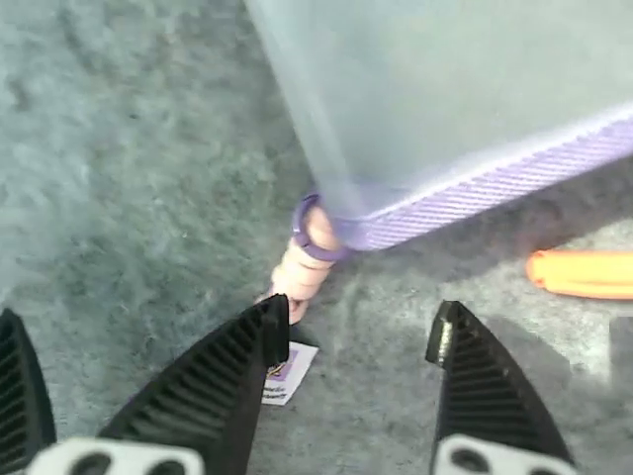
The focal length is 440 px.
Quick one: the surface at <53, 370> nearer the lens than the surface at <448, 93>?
no
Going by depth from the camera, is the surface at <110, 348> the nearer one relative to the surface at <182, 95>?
no
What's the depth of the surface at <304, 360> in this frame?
The surface at <304, 360> sits 0.165 m from the camera.
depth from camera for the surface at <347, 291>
Looking through the camera, the surface at <347, 291> is about 0.156 m away.
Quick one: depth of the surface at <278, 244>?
The photo places the surface at <278, 244> at a depth of 0.151 m.
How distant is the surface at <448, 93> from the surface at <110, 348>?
Taking depth into account, the surface at <110, 348> and the surface at <448, 93> are 0.150 m apart.
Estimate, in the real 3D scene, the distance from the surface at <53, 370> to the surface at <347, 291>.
Measured in 3D, the distance from the surface at <53, 370> to the surface at <347, 291> is 0.120 m.
